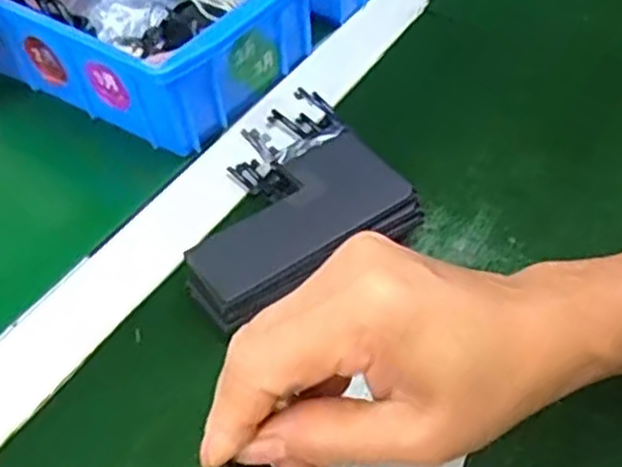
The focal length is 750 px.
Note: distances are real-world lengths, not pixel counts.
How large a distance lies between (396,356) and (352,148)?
194mm

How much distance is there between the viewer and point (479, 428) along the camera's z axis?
21.7cm

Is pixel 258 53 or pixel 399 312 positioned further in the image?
pixel 258 53

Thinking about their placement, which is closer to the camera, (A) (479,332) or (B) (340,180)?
(A) (479,332)

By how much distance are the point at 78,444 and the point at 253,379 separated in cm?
14.0

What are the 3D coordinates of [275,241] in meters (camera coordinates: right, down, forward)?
(-0.015, 0.004, 0.348)

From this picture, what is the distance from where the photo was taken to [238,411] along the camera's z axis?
21.6 cm

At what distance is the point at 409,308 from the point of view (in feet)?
0.686

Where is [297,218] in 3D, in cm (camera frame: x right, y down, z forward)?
(-0.6, -0.7, 35.7)

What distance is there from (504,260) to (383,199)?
0.066 m

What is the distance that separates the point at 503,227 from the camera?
374 mm

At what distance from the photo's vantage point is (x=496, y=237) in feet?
1.212

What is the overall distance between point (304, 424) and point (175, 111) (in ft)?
0.741

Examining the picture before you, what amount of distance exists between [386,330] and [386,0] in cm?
38.8

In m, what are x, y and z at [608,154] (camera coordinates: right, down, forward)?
(0.171, -0.046, 0.414)

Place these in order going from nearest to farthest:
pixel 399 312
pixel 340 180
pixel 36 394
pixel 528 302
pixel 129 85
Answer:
pixel 399 312 → pixel 528 302 → pixel 36 394 → pixel 340 180 → pixel 129 85

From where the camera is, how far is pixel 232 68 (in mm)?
435

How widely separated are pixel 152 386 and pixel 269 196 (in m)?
0.119

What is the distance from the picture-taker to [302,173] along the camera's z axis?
381 mm

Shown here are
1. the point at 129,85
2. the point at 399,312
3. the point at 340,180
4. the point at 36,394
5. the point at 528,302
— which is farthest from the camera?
the point at 129,85

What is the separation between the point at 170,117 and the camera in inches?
16.16

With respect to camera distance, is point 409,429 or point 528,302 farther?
point 528,302

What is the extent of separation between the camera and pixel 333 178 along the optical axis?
1.218 ft
